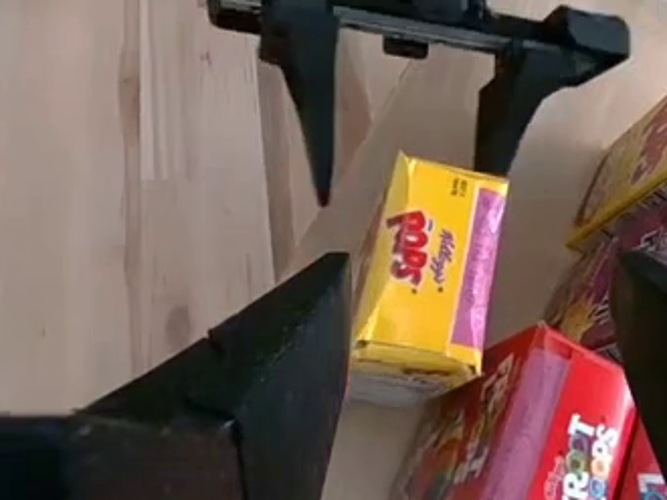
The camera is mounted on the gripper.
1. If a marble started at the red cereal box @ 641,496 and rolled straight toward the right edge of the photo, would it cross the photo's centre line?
no
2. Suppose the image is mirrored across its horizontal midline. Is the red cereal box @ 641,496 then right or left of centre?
right
